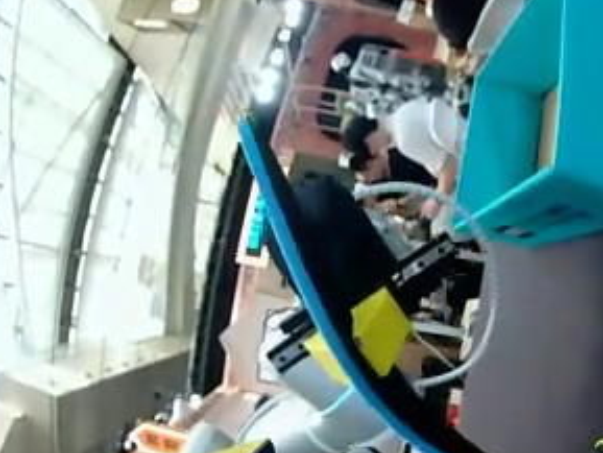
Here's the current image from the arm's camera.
1. If you measured straight from the spot at (178, 155) to the spot at (124, 418) with a ruler, what would you get? A rough figure will do.
Around 4.2m
2. Tell me the distance between the camera and the spot at (155, 13). A rough figure will do.
Around 6.4m
3. how far apart the spot at (147, 5) and the spot at (512, 305)
A rough figure will do.
Around 7.5m
4. Quick one: the spot at (295, 132) nearer the lens than the spot at (124, 418)? Reply YES or NO.
NO
5. The spot at (512, 305) — depth? A rough figure will do.
Around 0.7m
6. Is the spot at (305, 320) nearer than 0.5m to the camera or not? Reply YES or NO.
YES
7. Please give distance of the spot at (155, 13) from the spot at (295, 132). A rough figure will do.
Around 3.2m
